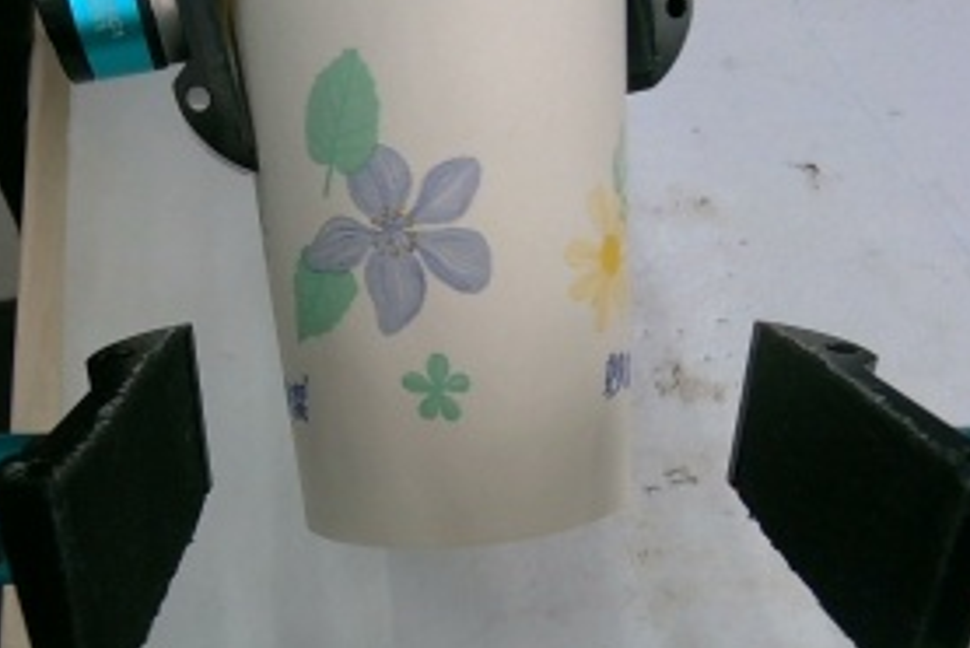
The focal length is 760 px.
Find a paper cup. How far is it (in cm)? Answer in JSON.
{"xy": [439, 99], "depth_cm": 8.8}
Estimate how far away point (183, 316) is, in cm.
22.0
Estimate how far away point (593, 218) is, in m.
0.105
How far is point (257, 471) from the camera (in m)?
0.198
